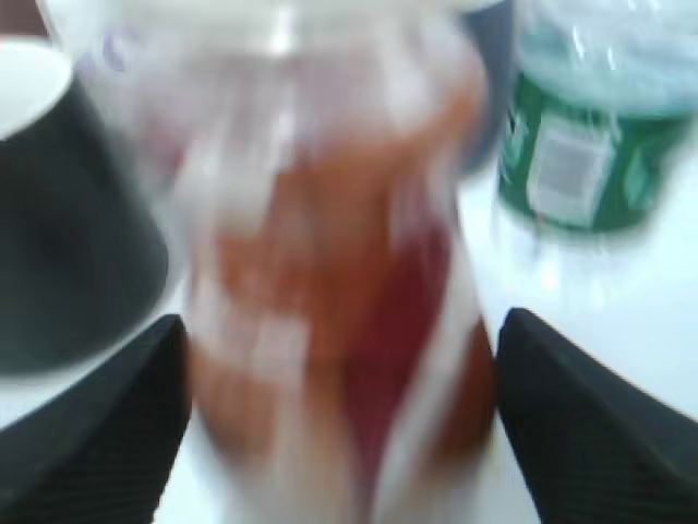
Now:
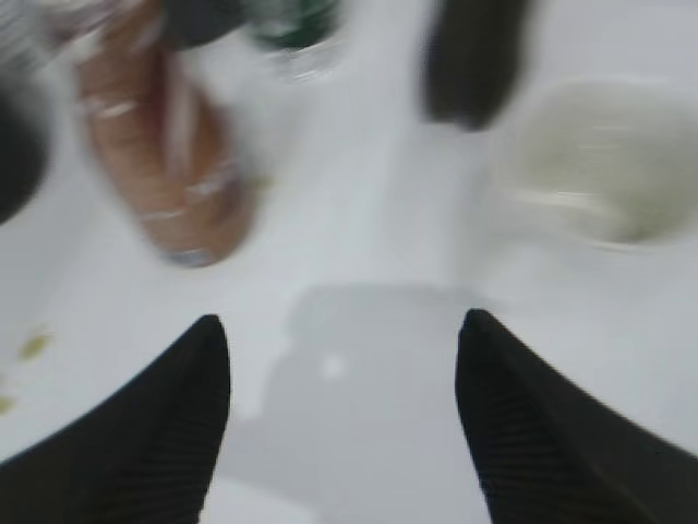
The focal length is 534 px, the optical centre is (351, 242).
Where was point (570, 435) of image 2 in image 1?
on the gripper
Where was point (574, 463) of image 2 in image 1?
on the gripper
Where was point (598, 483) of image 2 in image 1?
on the gripper
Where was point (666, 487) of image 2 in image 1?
on the gripper
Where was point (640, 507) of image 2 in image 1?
on the gripper
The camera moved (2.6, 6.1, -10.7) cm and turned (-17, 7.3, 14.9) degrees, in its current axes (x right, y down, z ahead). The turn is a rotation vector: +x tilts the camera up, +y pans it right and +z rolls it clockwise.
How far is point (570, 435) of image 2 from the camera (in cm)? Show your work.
Match in image 1: it moves with the camera, so can't triangulate
Depth ≈ 7.1 cm
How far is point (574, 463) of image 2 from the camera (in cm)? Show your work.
Match in image 1: it moves with the camera, so can't triangulate
Depth ≈ 6.8 cm
